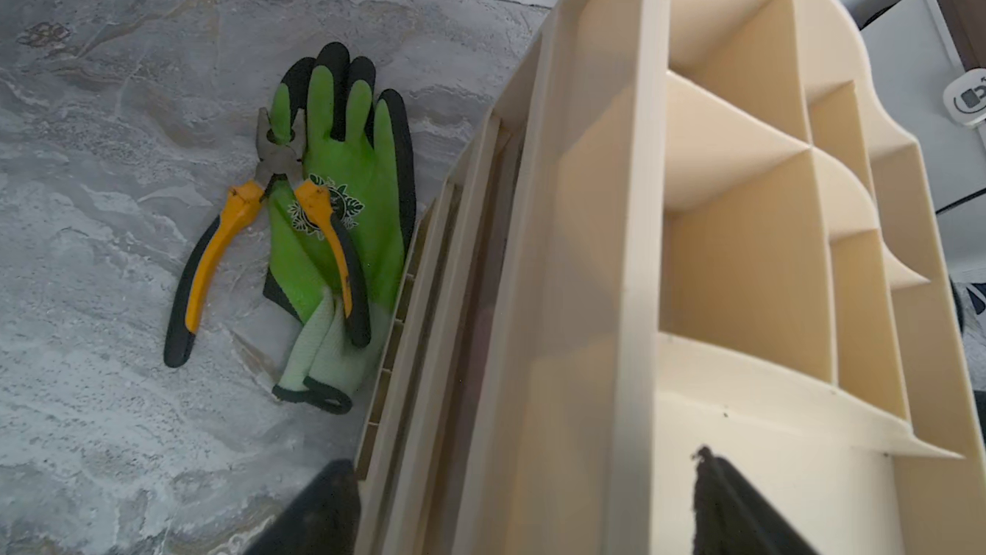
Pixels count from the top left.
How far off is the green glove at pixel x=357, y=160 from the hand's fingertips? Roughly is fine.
Approx. 29 cm.
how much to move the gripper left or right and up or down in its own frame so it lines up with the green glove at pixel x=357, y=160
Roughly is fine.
12 cm left, 4 cm down.
